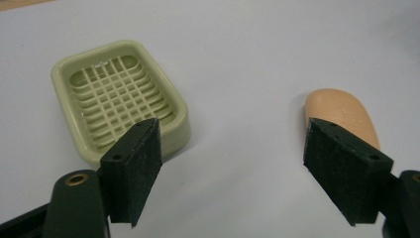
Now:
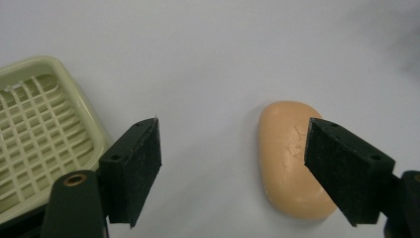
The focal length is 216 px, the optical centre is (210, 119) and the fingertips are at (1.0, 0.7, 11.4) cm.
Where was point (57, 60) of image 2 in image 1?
[140, 44]
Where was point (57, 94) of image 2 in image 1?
[138, 71]
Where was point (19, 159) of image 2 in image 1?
[114, 117]
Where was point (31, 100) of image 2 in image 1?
[117, 75]
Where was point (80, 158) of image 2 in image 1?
[161, 120]
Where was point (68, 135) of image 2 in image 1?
[150, 102]
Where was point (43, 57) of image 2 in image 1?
[129, 40]
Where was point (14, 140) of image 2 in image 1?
[108, 103]
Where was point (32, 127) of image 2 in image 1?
[120, 94]
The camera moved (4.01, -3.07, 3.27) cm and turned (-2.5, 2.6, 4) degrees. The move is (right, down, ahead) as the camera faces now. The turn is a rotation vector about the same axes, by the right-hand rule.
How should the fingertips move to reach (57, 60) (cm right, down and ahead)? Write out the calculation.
In image 1: (140, 44)
Lens distortion: small
Without the rotation = (140, 44) rotated by (2.5, -2.6, -4) degrees = (122, 38)
Parallax in x = 122 - 57 = 65 px
Pixels from centre = 122 - 210 = -88 px
Depth = (focal length × move right - pixels from centre × move ahead) / parallax = (216 × 4.01 - (-88) × 3.27) / 65 = (866.16 - (-287.76)) / 65 = 1153.92 / 65 = 17.8 cm
Right of the camera = (x - centre x) × depth / focal length = (57 - 210) × 17.8 / 216 = -12.6 cm
Down from the camera = (y - centre y) × depth / focal length = (60 - 119) × 17.8 / 216 = -4.9 cm
From the fingertips = (right, down, depth) - fingertips = (-12.6, -4.9, 17.8) - (1.0, 0.7, 11.4) = (-13.6, -5.6, 6.4) cm
Is that point where the fingertips would close? no
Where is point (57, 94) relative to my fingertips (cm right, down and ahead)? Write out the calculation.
In image 1: (138, 71)
Lens distortion: small
Without the rotation = (138, 71) rotated by (2.5, -2.6, -4) degrees = (123, 66)
Parallax in x = 123 - 57 = 66 px
Pixels from centre = 123 - 210 = -87 px
Depth = (focal length × move right - pixels from centre × move ahead) / parallax = (216 × 4.01 - (-87) × 3.27) / 66 = (866.16 - (-284.49)) / 66 = 1150.65 / 66 = 17.4 cm
Right of the camera = (x - centre x) × depth / focal length = (57 - 210) × 17.4 / 216 = -12.3 cm
Down from the camera = (y - centre y) × depth / focal length = (94 - 119) × 17.4 / 216 = -2.0 cm
From the fingertips = (right, down, depth) - fingertips = (-12.3, -2.0, 17.4) - (1.0, 0.7, 11.4) = (-13.3, -2.7, 6.0) cm
Is that point where the fingertips would close? no
